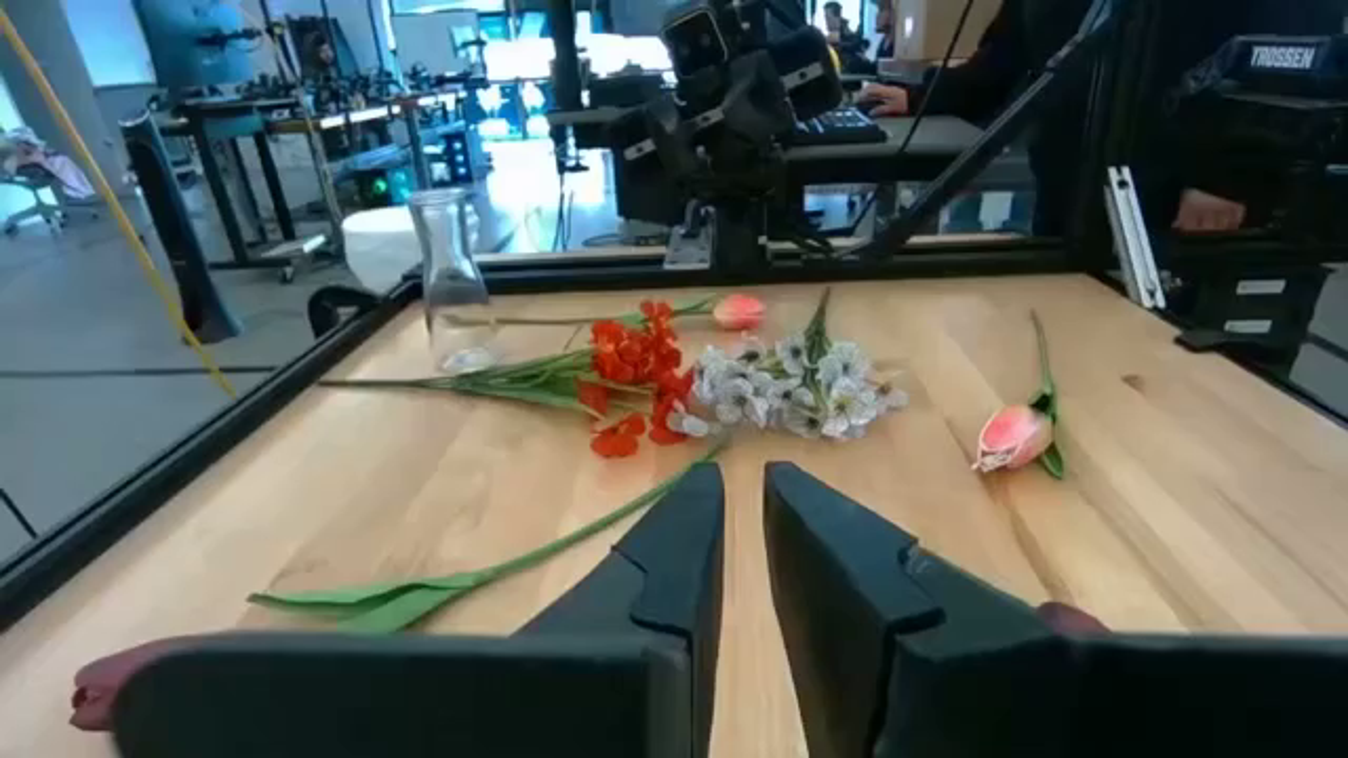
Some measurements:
What would you say the width of the pink tulip at (1018, 430) is? No need to be exact.
Answer: 0.04 meters.
Say the depth of the pink tulip at (1018, 430). No need to be exact.
Answer: 0.39 meters.
